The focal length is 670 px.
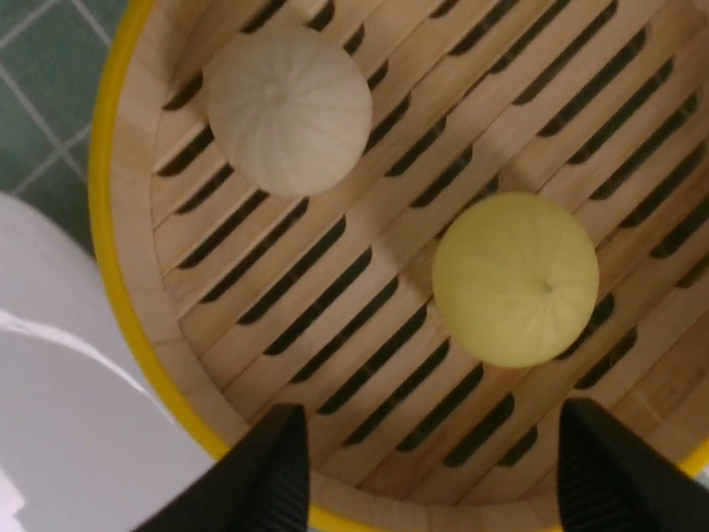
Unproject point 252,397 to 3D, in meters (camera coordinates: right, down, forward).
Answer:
(-0.034, 0.045, 0.229)

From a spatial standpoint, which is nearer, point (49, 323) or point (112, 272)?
point (112, 272)

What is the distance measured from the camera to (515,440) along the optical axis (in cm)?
22.4

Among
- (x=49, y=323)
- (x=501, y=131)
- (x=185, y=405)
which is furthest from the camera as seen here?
(x=49, y=323)

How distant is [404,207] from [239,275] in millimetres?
62

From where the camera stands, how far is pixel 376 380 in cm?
23.0

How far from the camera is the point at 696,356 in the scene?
0.715 feet

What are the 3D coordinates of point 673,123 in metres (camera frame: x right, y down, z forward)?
(0.111, -0.050, 0.228)

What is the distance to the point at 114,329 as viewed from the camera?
0.266 metres

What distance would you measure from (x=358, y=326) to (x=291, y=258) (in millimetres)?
33

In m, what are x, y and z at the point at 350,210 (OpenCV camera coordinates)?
(-0.001, -0.019, 0.231)

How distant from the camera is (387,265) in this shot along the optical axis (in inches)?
9.05

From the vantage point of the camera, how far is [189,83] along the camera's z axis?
0.231 meters

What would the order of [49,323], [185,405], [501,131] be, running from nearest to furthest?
[185,405] < [501,131] < [49,323]

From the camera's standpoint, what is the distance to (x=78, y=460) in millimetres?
271

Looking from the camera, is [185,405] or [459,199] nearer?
[185,405]

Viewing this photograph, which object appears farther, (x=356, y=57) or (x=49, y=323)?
(x=49, y=323)

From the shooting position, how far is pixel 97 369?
0.271m

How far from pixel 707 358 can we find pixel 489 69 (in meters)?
0.123

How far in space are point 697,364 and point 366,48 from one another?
0.506ft

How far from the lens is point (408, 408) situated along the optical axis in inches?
8.98

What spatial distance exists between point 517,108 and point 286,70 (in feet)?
0.258

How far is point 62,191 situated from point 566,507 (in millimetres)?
239
